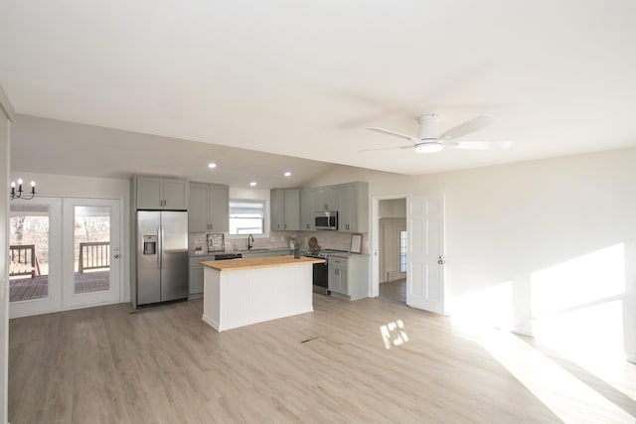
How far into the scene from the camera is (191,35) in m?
1.45

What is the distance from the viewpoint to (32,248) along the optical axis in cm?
519

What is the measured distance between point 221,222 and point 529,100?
5893 millimetres

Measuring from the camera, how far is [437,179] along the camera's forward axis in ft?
17.5

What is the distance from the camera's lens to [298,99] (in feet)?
7.32

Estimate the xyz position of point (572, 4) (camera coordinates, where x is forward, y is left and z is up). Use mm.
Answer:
(1240, -997, 812)

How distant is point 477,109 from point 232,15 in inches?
75.1

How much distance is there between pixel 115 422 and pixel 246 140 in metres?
2.67

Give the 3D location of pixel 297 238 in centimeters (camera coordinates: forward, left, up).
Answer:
(800, 51, -68)

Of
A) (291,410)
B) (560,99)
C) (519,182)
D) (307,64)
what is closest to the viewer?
(307,64)

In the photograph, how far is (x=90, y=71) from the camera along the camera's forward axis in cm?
180

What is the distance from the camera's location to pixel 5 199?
84.0 inches

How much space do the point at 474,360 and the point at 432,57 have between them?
3302mm

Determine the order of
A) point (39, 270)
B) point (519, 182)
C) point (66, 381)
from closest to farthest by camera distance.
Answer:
point (66, 381) < point (519, 182) < point (39, 270)

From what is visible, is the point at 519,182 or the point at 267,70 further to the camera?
the point at 519,182

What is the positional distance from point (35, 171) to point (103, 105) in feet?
13.7

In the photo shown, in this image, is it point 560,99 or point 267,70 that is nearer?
point 267,70

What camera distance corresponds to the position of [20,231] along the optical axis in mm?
5102

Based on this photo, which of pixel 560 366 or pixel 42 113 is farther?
pixel 560 366

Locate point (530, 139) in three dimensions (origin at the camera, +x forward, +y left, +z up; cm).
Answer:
(323, -216, 74)

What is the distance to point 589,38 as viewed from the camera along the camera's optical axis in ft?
4.85

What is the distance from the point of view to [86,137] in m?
4.46

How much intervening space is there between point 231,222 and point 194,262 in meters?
1.41
